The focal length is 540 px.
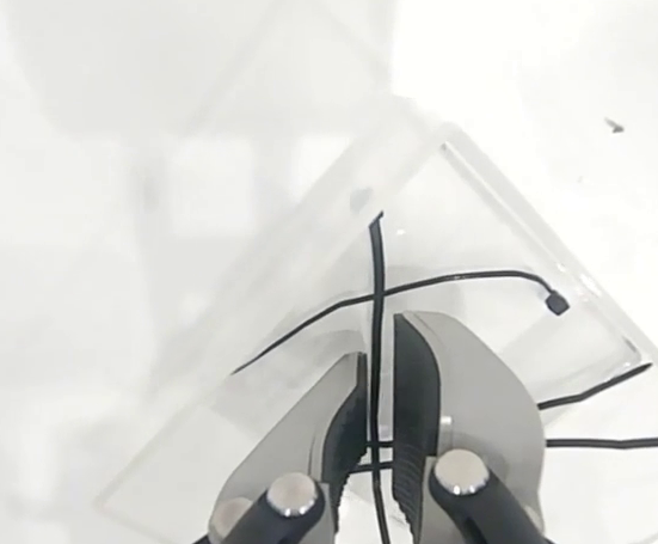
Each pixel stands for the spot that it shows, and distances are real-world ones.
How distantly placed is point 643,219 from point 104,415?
0.145 meters

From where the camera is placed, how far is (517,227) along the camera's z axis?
12.1 cm

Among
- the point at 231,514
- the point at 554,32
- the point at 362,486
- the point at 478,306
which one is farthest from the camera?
the point at 362,486

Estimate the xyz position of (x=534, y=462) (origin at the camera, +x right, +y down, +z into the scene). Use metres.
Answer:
(0.036, 0.033, 0.085)

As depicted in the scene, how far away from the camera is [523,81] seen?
0.363ft

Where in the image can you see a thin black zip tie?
[377,270]

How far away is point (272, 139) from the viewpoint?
4.63 inches

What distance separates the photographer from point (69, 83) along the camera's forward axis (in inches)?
4.56

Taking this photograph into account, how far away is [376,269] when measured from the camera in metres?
0.125

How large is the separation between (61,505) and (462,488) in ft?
0.441

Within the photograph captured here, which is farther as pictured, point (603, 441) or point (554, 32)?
point (603, 441)

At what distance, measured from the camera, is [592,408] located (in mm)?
138

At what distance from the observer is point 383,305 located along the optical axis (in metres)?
0.129

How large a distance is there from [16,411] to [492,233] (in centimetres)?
13.1

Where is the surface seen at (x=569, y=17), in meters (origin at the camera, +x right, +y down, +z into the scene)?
(0.047, -0.048, 0.106)

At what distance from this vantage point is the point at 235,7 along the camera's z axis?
4.30 inches

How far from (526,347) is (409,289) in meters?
0.035

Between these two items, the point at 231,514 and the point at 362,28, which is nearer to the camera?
the point at 231,514
